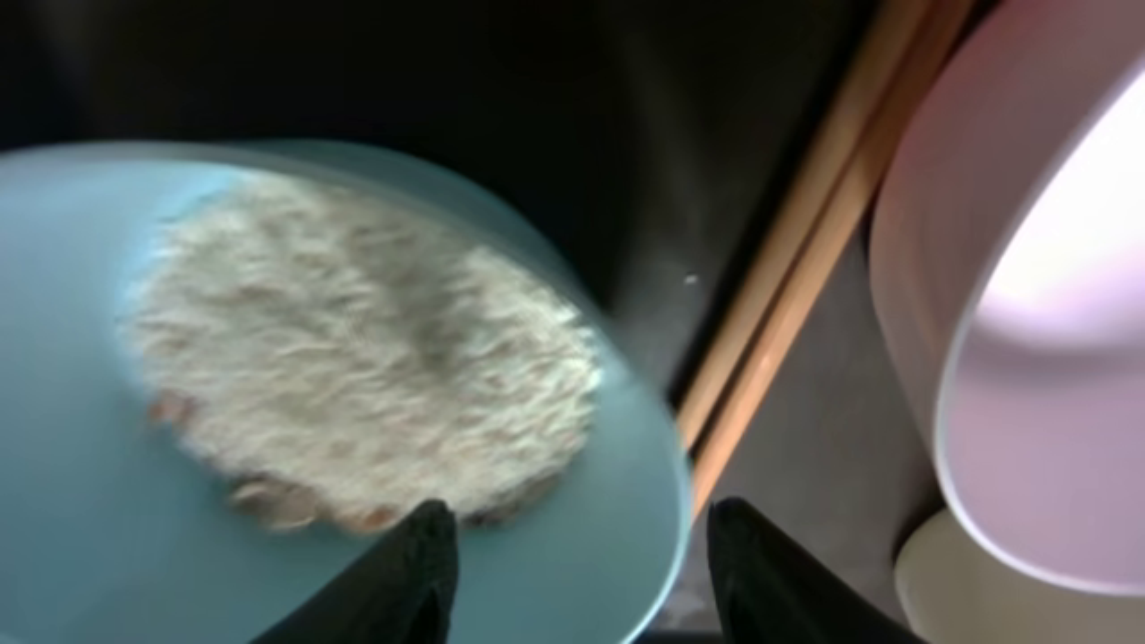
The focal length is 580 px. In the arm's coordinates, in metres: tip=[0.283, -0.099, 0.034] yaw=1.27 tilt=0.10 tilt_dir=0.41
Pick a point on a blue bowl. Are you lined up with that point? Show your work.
Blue bowl: at (133, 562)
Where the gripper would land: (564, 415)
Error right in the image ≈ -0.084 m
Error up in the image ≈ -0.019 m
Image right, in the arm's axes = (cos(yaw), sin(yaw)) = (cos(1.27), sin(1.27)) = (0.296, 0.955)
Image up, in the arm's axes = (-sin(yaw), cos(yaw)) = (-0.955, 0.296)
Move = error right × image right + error up × image up = -0.084 × (0.296, 0.955) + (-0.019) × (-0.955, 0.296) = (-0.007, -0.086) m
New position = tip + move = (0.283, -0.099) + (-0.007, -0.086) = (0.276, -0.185) m
Distance to move = √((-0.007)² + (-0.086)²) = 0.086 m
Lined up (within 0.02 m)? 0.086 ≥ 0.02, so no
